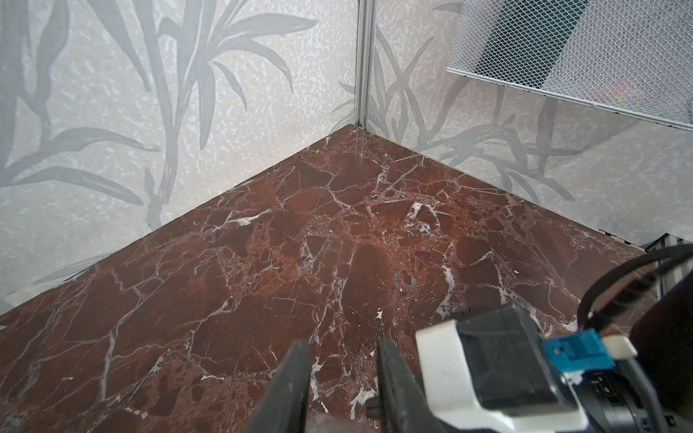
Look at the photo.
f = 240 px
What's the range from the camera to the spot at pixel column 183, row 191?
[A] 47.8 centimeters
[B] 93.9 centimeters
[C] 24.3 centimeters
A
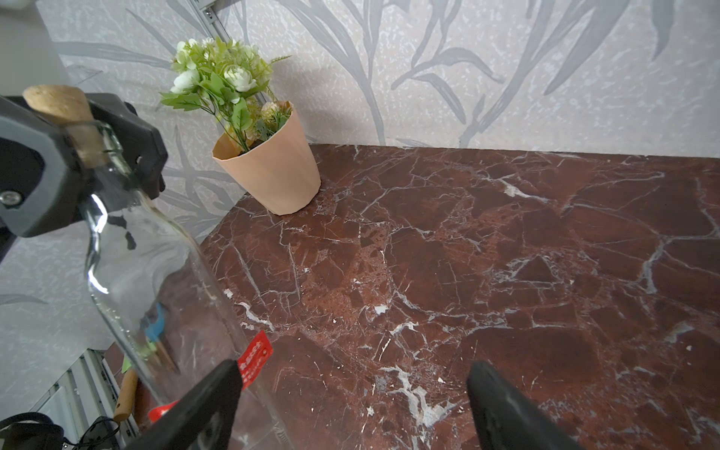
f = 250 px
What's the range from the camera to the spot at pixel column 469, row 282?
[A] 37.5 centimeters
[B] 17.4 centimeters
A
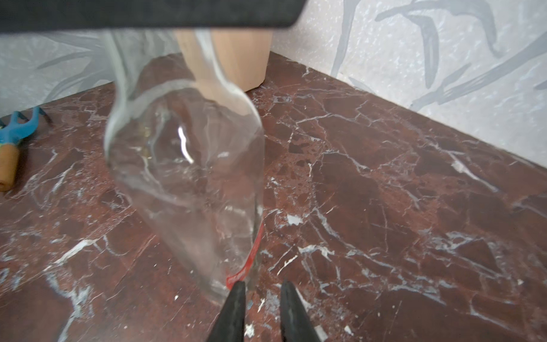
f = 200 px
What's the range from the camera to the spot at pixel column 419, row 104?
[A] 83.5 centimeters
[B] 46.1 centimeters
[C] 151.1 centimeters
B
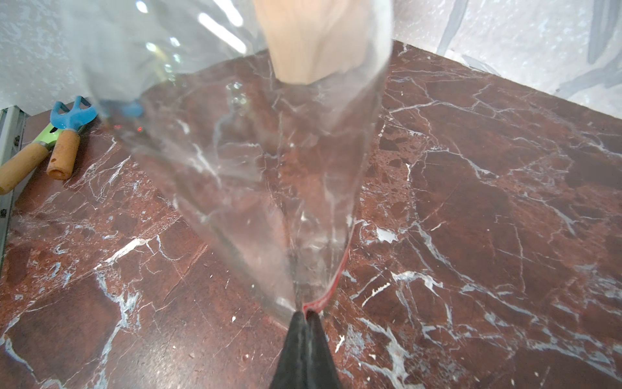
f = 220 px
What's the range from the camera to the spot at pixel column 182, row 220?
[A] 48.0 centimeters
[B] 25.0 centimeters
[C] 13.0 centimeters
B
